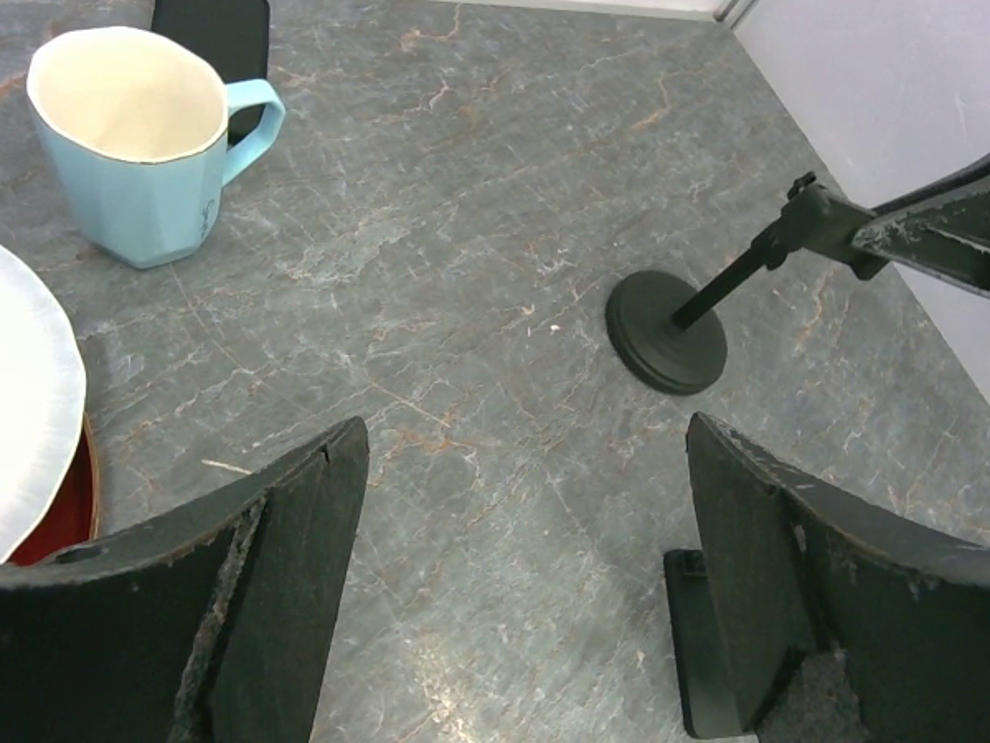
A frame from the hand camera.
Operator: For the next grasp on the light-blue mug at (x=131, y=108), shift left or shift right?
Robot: left
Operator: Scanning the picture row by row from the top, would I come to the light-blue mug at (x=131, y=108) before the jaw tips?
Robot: yes
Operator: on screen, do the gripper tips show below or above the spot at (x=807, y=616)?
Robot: above
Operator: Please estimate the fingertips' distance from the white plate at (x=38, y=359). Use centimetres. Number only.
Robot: 25.5
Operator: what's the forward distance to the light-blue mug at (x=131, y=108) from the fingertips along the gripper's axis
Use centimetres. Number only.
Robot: 23.3
